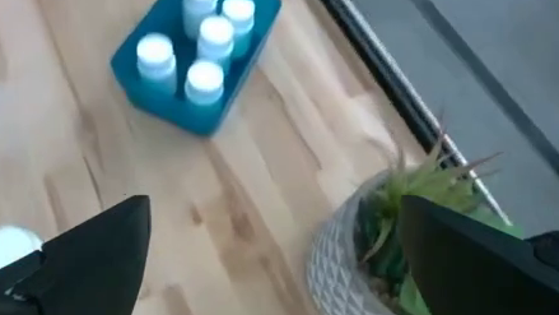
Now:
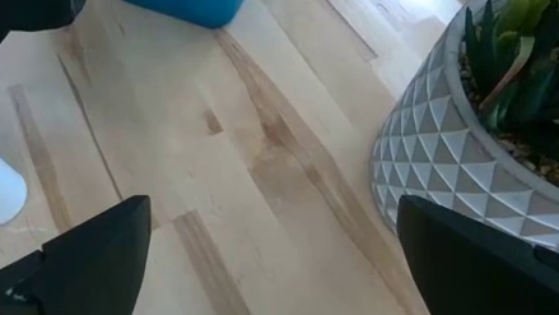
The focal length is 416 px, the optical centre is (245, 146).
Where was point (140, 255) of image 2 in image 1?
on the gripper
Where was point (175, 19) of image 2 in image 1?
[172, 126]
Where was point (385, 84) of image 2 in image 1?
[324, 191]
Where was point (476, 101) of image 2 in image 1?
[359, 254]
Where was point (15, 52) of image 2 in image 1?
[49, 148]
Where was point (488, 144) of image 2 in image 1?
[361, 285]
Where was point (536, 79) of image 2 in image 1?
[385, 256]
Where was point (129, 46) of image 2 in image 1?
[136, 146]
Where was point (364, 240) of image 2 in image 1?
[296, 314]
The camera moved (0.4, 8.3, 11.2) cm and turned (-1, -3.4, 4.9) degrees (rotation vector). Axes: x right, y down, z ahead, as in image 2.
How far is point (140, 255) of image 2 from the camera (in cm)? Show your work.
In image 1: it moves with the camera, so can't triangulate
Depth ~ 9.6 cm
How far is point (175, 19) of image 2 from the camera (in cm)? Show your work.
In image 1: (172, 126)
Lens distortion: small
Without the rotation = (172, 126) rotated by (1, 3.4, -4.9) degrees = (195, 124)
Parallax in y = 124 - 19 = 105 px
Pixels from centre = 124 - 146 = -22 px
Depth = (focal length * move down - pixels from centre * move ahead) / parallax = (416 * 8.3 - (-22) * 11.2) / 105 = (3452.8 - (-246.4)) / 105 = 3699.2 / 105 = 35.2 cm
